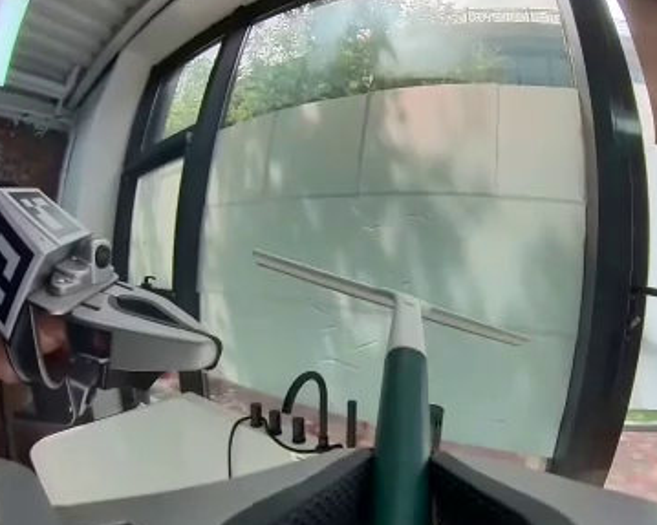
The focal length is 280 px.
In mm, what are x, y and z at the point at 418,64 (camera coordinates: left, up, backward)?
(-278, 742, -905)

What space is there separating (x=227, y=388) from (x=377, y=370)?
2.585 feet

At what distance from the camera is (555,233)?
0.62m

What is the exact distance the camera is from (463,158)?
781 millimetres

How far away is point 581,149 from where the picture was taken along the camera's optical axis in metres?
0.60

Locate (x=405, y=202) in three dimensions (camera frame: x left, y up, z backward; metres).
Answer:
(-0.236, 0.198, -0.865)

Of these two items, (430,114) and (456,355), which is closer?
(456,355)

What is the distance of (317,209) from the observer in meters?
1.03

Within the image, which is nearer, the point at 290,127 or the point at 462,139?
the point at 462,139

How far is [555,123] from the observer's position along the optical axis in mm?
643

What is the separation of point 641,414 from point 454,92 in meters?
1.23

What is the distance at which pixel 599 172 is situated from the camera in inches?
20.63

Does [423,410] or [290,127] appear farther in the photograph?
[290,127]

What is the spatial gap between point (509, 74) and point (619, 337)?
92.4 centimetres

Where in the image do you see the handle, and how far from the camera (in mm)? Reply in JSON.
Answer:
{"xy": [398, 471], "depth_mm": 82}

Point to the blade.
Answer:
(376,291)

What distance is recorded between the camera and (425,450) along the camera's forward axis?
0.09 m

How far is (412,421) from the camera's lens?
0.312ft

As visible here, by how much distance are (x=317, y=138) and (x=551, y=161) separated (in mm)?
821
